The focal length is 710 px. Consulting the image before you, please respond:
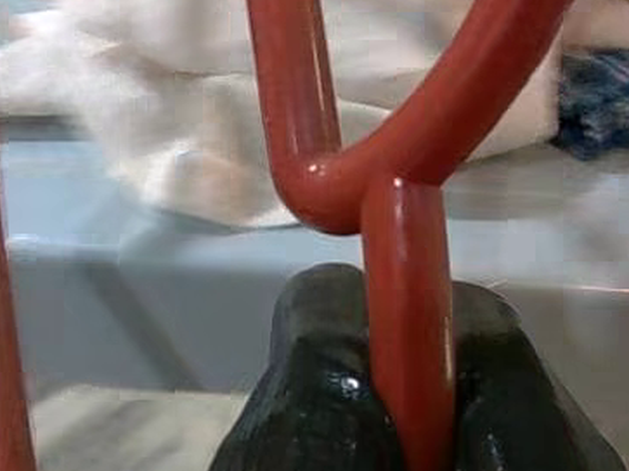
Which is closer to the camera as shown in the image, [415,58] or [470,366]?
[470,366]

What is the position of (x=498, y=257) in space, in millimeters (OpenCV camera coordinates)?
(41, 5, 153)

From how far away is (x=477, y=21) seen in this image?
0.200 ft

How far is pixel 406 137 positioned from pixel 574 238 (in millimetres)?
111

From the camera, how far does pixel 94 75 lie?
6.99 inches

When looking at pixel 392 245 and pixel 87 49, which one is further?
pixel 87 49

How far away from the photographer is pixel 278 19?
0.077 meters

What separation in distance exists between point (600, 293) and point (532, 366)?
9.1 centimetres

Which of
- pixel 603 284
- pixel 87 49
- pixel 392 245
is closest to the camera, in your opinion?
pixel 392 245

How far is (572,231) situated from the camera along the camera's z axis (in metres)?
0.162

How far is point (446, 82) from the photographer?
6.1 centimetres

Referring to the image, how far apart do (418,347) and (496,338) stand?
13 mm

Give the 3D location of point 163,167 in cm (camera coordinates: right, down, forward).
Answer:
(-3.4, -1.5, 16.0)

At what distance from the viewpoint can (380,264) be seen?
6.4 centimetres

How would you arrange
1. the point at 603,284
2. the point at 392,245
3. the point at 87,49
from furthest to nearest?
the point at 87,49
the point at 603,284
the point at 392,245

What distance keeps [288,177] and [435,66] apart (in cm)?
2.0

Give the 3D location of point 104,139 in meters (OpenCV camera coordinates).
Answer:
(-0.048, -0.022, 0.165)

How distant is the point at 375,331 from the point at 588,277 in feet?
0.333

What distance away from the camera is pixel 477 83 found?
0.060 meters

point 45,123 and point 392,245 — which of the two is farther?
point 45,123

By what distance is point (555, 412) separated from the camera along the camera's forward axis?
61 mm

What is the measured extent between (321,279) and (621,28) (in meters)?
0.180

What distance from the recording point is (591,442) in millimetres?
60
